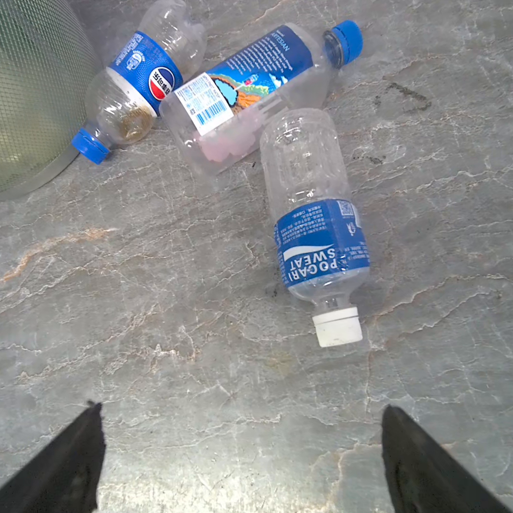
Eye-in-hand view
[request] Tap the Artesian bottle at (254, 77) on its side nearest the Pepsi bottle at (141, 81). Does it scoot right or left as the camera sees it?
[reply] right
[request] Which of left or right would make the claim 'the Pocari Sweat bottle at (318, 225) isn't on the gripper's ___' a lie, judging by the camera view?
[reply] right
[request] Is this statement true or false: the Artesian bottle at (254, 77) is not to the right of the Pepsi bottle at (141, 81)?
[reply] false
